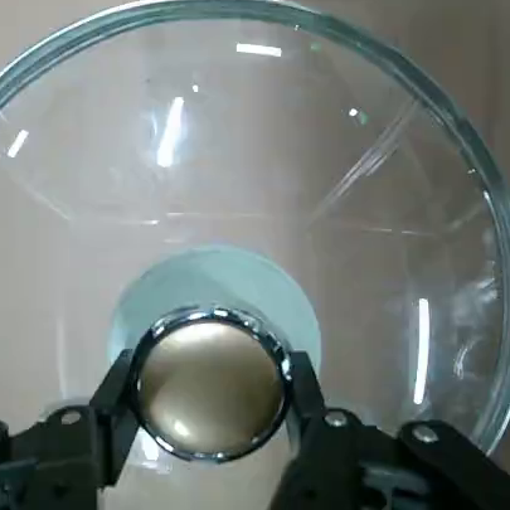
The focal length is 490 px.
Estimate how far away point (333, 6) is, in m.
0.351
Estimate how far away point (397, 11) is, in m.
0.350
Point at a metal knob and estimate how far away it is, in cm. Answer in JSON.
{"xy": [213, 374], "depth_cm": 13.6}
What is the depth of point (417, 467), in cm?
9.4
